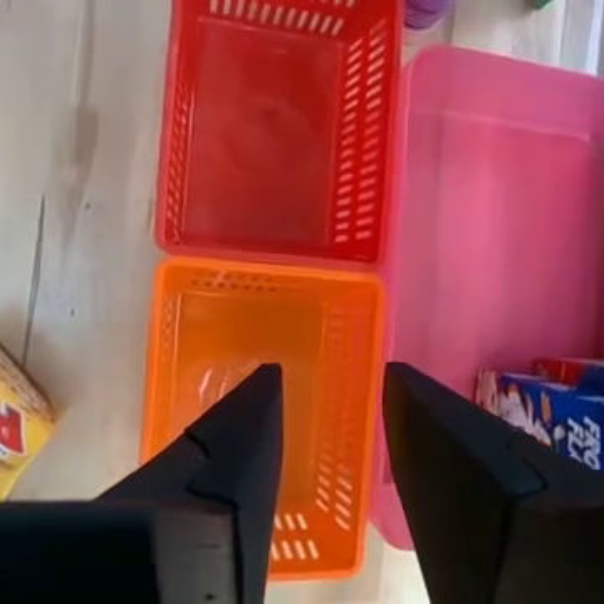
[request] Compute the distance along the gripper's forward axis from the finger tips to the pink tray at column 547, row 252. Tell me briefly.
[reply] 0.256 metres from the fingertips.
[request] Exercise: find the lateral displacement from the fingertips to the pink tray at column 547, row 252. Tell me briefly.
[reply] It comes to 0.158 metres right.
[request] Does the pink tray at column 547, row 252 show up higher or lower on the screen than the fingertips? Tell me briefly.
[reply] In the camera image, the pink tray at column 547, row 252 appears higher than the fingertips.
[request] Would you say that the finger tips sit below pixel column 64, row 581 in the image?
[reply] No.
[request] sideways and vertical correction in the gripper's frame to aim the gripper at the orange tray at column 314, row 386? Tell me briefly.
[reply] It's 0.001 metres right and 0.106 metres down.
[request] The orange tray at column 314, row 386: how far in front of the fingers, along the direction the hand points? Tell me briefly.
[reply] Still 0.191 metres.
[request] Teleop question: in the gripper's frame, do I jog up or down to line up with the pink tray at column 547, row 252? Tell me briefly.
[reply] The gripper should go down.
